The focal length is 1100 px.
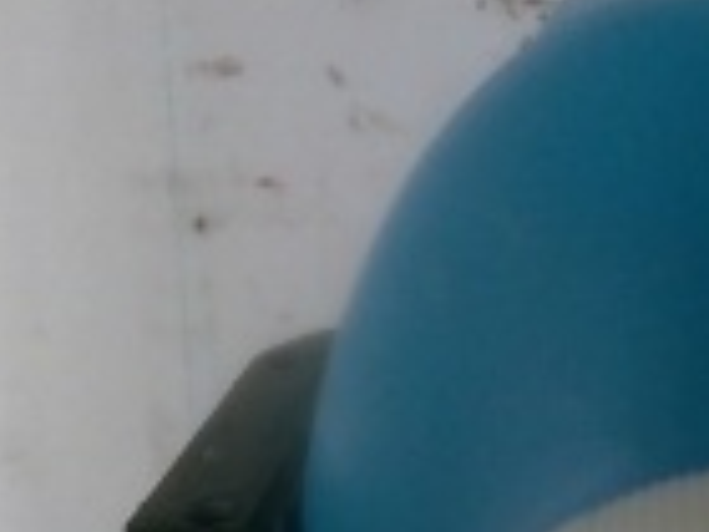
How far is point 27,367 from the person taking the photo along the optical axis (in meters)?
0.249

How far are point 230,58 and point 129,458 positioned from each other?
90mm

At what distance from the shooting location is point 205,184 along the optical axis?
0.759 feet

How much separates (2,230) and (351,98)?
0.257ft

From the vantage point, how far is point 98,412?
249 millimetres

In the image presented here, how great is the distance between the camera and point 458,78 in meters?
0.216

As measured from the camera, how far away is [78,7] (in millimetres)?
228

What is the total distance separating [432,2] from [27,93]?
8.3 cm

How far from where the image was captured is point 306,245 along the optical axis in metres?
0.230

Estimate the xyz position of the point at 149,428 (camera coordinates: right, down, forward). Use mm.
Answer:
(-43, 35, 247)

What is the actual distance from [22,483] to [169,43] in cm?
10.4

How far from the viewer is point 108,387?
0.247 metres

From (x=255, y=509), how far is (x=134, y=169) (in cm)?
16.4

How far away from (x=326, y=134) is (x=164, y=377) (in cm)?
6.4

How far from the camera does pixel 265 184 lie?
229mm

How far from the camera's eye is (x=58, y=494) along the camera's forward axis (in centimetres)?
25.6

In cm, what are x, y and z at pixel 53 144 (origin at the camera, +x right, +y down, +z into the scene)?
(-5.8, -2.4, 23.6)

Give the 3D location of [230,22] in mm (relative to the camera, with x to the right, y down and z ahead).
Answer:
(-22, -46, 222)
